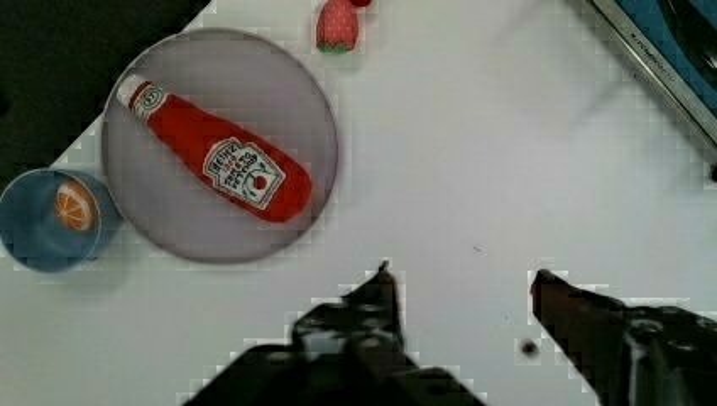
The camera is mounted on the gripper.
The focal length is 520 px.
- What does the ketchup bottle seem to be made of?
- It seems to be made of soft fabric, like a plush toy.
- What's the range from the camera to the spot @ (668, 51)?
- 55.1 centimetres.
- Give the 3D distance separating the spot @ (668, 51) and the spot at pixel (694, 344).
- 53.9 centimetres.
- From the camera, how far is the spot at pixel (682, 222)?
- 59.0 centimetres.
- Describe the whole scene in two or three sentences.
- A white tabletop is seen from above, with a round grayish plate holding a red ketchup bottle and a blue cup with an orange-slice item in it beside the plate. A strawberry lies near the top edge, and part of a blue and silver appliance shows in the top right corner. Dark gripper fingers reach in from the bottom.
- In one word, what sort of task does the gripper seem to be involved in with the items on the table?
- Placing
